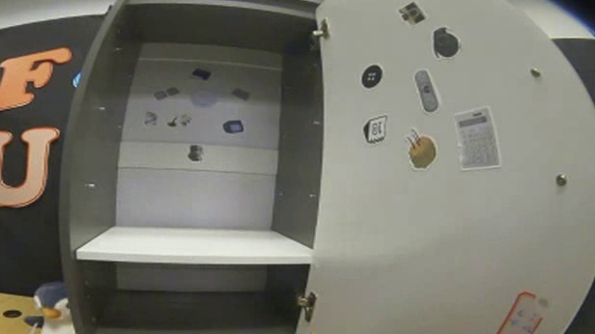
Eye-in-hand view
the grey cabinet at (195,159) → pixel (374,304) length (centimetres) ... 61.8
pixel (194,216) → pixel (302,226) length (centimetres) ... 31.8
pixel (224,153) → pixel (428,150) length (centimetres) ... 61.1
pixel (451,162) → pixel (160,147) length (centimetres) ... 70.3
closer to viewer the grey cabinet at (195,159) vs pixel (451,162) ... pixel (451,162)
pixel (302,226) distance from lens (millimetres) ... 645
